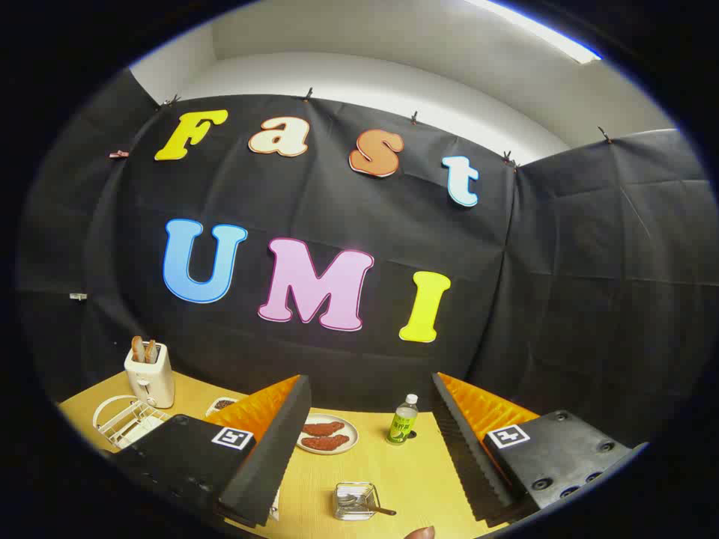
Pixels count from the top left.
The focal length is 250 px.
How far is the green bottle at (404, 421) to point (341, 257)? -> Estimated: 60.3 centimeters.
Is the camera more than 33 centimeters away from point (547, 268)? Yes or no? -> yes
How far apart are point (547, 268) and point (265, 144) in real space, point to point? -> About 122.7 centimeters.
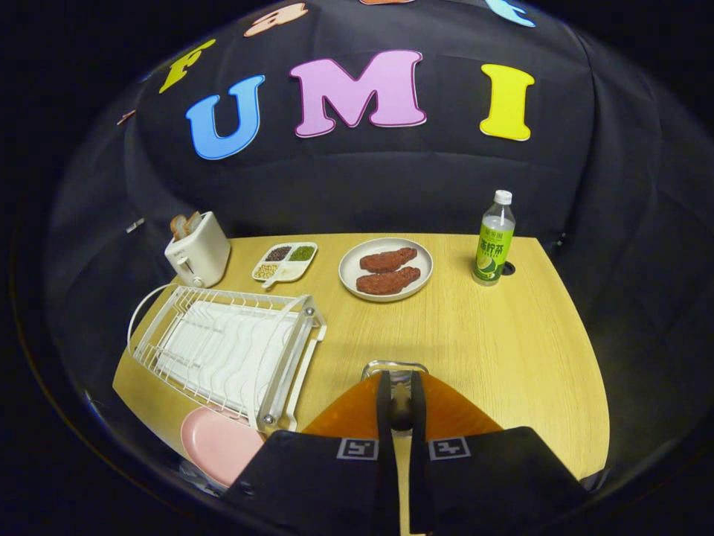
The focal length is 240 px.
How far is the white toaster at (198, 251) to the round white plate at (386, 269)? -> Estimated: 47.2 centimeters.
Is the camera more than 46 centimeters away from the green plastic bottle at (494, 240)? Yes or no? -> no
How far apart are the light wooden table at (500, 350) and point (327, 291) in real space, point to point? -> About 35.1 centimeters.
